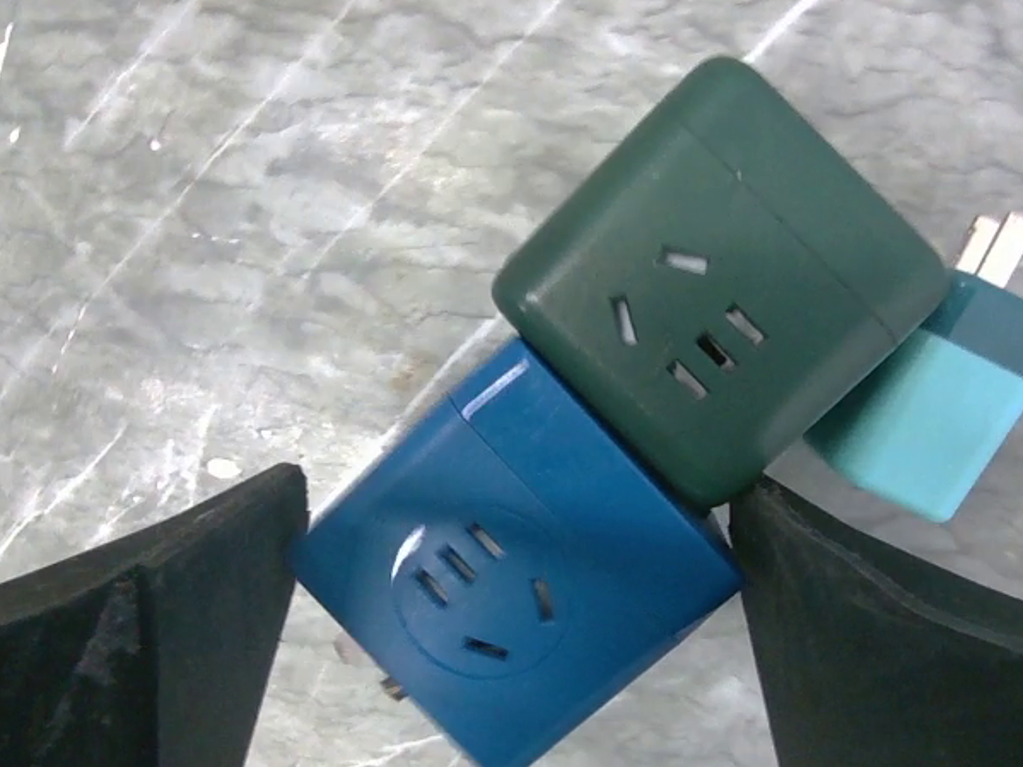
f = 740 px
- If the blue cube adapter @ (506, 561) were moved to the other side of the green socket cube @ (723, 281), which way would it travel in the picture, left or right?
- Right.
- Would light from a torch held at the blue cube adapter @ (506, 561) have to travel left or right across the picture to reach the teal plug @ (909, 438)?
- Right.
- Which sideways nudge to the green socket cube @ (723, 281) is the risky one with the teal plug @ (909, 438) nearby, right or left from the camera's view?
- Right.
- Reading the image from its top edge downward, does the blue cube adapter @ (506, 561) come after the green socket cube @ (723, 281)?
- Yes.
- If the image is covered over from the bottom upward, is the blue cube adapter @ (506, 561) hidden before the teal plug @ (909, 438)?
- Yes.
